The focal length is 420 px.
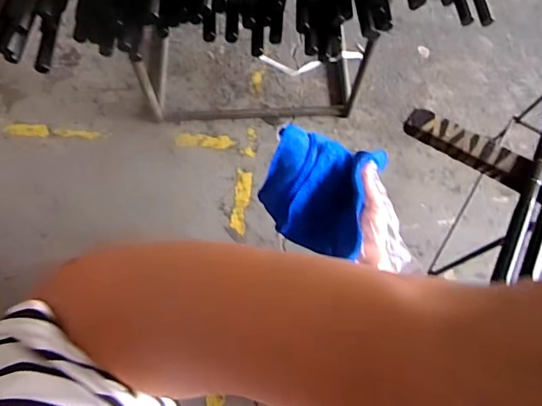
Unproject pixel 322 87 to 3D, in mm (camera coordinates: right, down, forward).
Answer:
(144, -323, 1185)

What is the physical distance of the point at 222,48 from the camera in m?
1.254

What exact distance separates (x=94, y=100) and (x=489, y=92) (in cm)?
108.8

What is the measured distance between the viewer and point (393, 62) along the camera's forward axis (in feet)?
3.975

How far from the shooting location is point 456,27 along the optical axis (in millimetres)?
1246

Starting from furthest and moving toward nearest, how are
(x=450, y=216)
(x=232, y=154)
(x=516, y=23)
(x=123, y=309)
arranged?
(x=516, y=23)
(x=232, y=154)
(x=450, y=216)
(x=123, y=309)

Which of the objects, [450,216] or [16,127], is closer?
[450,216]

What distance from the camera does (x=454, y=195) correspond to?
1.032 m

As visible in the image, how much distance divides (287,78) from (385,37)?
1.082 feet

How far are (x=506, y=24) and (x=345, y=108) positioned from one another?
0.573 meters

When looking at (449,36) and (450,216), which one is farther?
(449,36)

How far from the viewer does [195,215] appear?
1074 mm

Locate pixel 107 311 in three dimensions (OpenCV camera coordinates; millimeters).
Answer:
(-83, 55, 214)

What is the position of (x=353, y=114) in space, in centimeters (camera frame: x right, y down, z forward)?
(22.2, -23.9, 114.2)

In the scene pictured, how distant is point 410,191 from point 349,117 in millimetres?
257

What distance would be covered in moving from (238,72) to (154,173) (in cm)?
38.1

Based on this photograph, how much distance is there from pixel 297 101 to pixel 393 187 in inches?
13.92

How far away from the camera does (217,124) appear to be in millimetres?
1158

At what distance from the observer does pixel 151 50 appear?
1.241 metres

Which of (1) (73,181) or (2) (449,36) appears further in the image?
(2) (449,36)

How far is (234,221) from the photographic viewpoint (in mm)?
1044

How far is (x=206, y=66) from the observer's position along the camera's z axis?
122.0cm

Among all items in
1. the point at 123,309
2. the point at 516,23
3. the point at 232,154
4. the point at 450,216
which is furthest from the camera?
the point at 516,23
